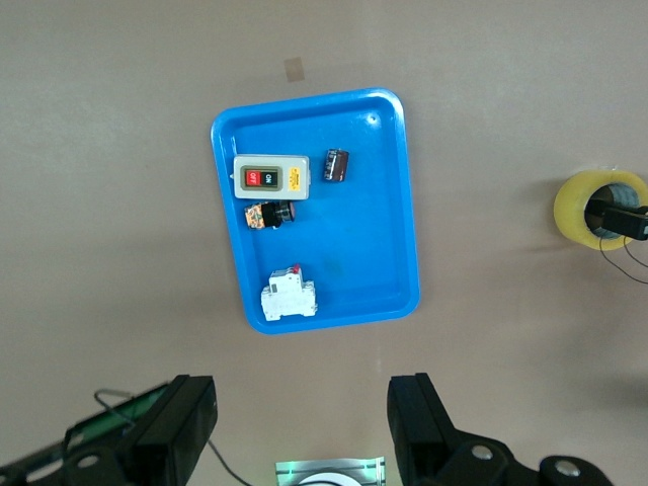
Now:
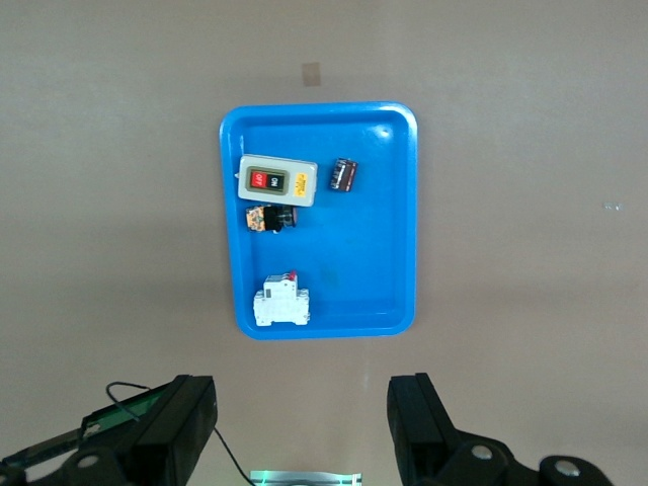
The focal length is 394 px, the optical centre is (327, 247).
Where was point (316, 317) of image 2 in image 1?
[323, 307]
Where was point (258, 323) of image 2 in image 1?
[267, 318]
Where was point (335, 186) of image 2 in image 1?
[329, 177]
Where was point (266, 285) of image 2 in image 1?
[272, 280]
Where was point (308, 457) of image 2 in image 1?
[330, 444]
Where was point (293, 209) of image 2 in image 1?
[290, 203]
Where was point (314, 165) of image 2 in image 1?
[305, 158]
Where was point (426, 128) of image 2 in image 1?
[413, 110]
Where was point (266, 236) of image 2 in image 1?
[267, 232]
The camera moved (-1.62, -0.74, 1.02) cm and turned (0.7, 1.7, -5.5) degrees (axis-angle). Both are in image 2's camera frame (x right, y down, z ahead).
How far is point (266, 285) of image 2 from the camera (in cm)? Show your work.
Match in image 1: (272, 280)
Lens distortion: small
Without the rotation = (272, 280) rotated by (-0.7, -1.7, 5.5) degrees = (257, 279)
Disparity in x = 257 − 266 = -9 px, too small to triangulate
Depth by eye ≈ 55.8 cm
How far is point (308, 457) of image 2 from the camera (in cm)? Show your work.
Match in image 1: (330, 444)
Lens distortion: small
Without the rotation = (330, 444) rotated by (-0.7, -1.7, 5.5) degrees = (299, 449)
Disparity in x = 299 − 308 = -9 px, too small to triangulate
Depth by eye ≈ 66.6 cm
